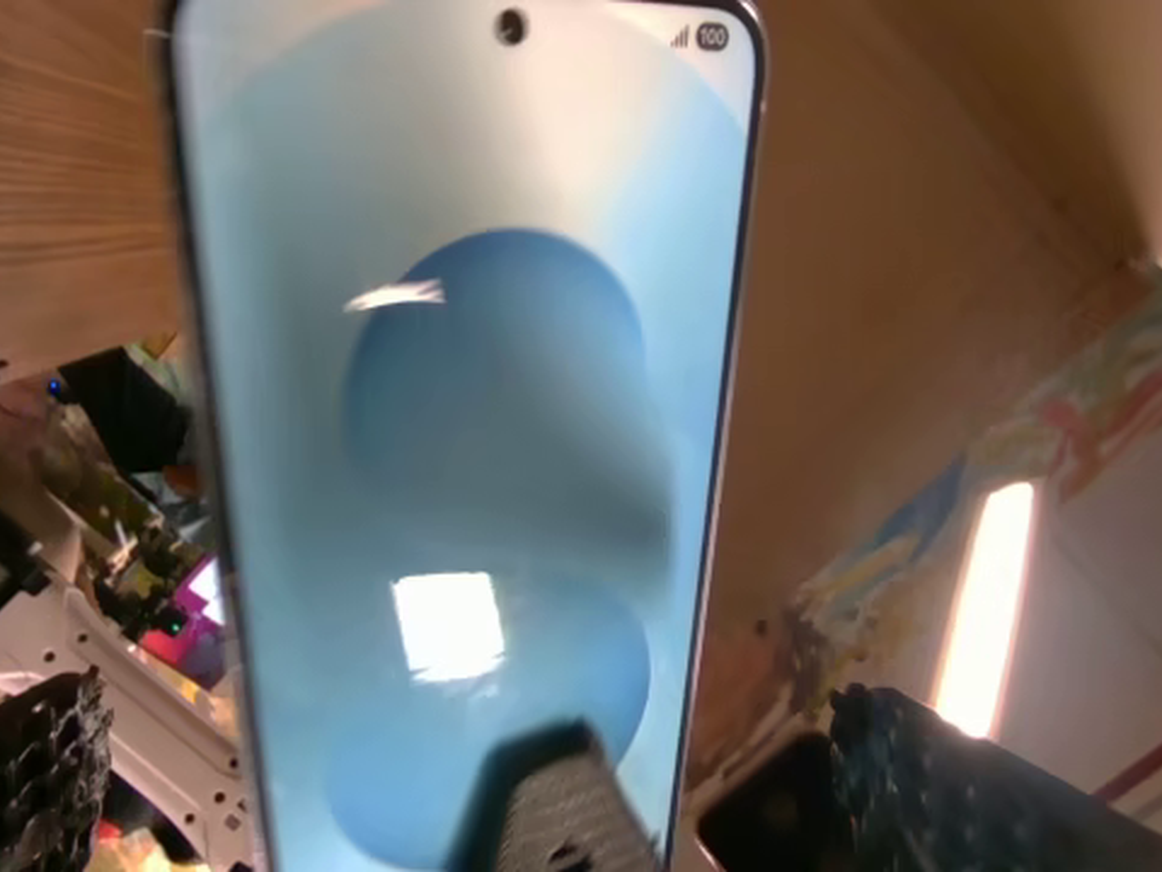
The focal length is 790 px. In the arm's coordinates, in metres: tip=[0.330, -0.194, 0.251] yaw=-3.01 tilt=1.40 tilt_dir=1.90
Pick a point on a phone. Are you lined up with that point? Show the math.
Phone: pixel (466, 415)
Going straight down, the gripper lands at: (350, 612)
Offset right in the image ~ 0.026 m
Offset up in the image ~ -0.005 m (measured parallel to the ground, though from here the point appears above the landing spot)
Image right, in the arm's axes = (cos(yaw), sin(yaw)) = (cos(-3.01), sin(-3.01)) = (-0.991, -0.131)
Image up, in the arm's axes = (-sin(yaw), cos(yaw)) = (0.131, -0.991)
Move = offset right * image right + offset up * image up = 0.026 * (-0.991, -0.131) + (-0.005) * (0.131, -0.991) = (-0.026, 0.002) m
New position = tip + move = (0.330, -0.194) + (-0.026, 0.002) = (0.304, -0.192) m
Length of the move = sqrt((-0.026)**2 + 0.002**2) = 0.026 m
Lined up (within 0.02 m)? 0.026 >= 0.02, so no
